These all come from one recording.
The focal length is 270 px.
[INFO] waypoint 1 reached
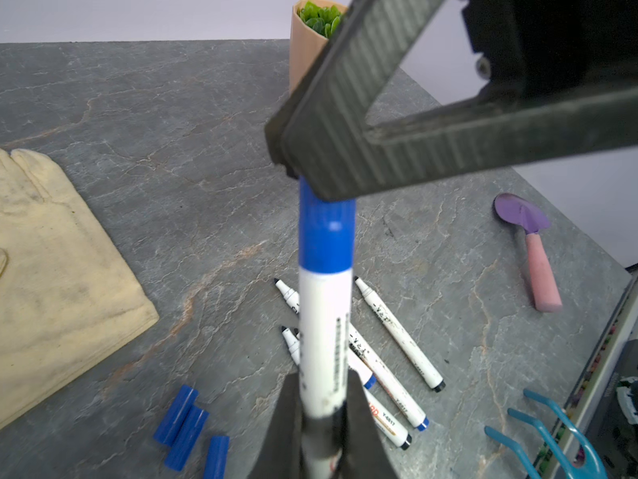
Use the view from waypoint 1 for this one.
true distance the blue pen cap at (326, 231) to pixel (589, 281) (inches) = 21
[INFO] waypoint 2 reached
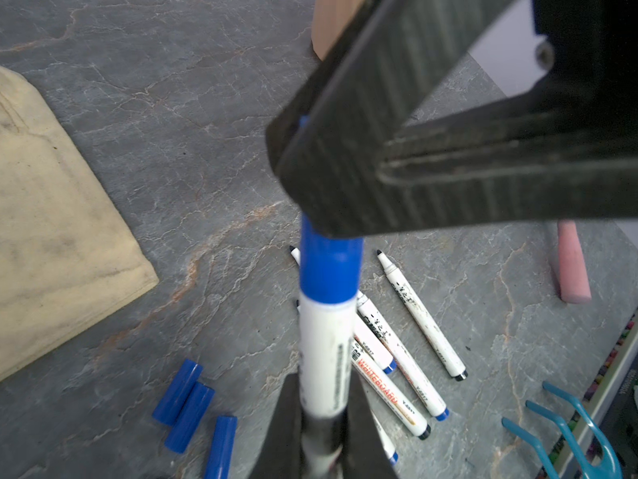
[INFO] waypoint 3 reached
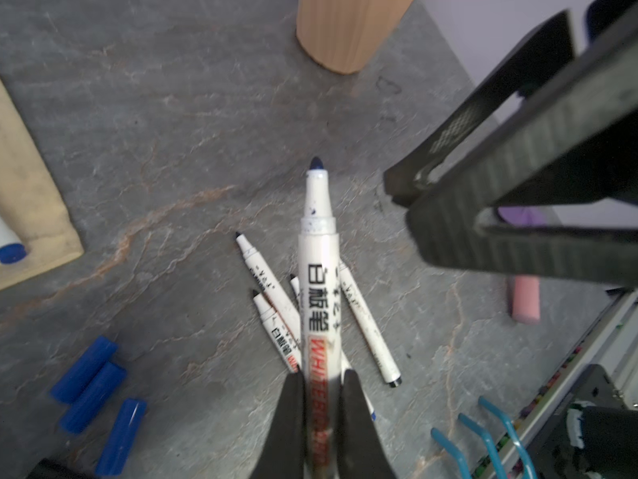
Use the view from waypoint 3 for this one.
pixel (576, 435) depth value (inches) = 11
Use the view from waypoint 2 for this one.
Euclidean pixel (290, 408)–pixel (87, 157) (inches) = 10
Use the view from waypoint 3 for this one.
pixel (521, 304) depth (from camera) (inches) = 13
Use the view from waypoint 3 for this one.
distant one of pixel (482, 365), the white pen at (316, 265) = pixel (482, 365)
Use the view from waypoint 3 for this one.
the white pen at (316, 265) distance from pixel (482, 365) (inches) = 12
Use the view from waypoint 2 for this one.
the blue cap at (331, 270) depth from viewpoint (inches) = 2
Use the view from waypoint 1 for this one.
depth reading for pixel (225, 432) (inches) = 8
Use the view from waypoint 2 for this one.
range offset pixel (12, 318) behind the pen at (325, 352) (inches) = 4
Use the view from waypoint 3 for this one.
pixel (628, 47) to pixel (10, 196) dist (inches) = 11
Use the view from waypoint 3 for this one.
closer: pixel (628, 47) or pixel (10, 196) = pixel (628, 47)
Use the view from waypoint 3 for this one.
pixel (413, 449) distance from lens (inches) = 9
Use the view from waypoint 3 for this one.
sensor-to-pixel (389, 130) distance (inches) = 14
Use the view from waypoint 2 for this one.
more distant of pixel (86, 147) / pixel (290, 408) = pixel (86, 147)
